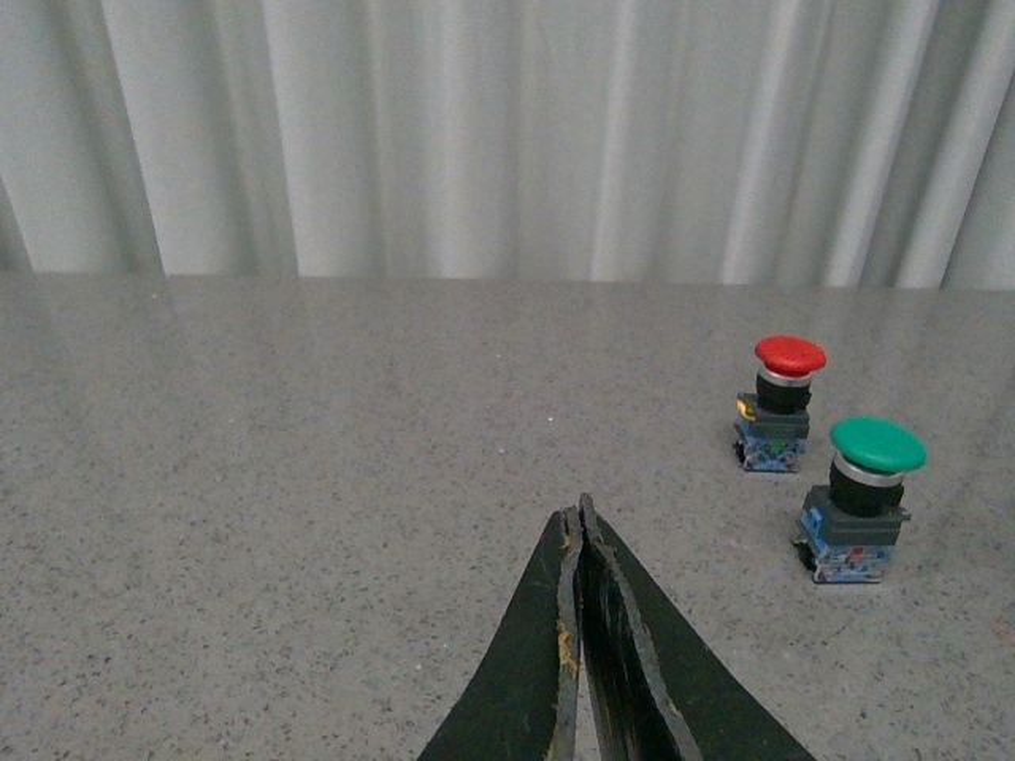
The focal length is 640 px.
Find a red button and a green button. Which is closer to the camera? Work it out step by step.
Red button: at (787, 355), depth ≈ 34.9 cm
Green button: at (879, 444), depth ≈ 27.0 cm
Comparison: 27.0 < 34.9
Closer to the camera: green button
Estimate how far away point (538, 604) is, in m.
0.075
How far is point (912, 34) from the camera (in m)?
0.571
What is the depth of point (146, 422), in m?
0.428
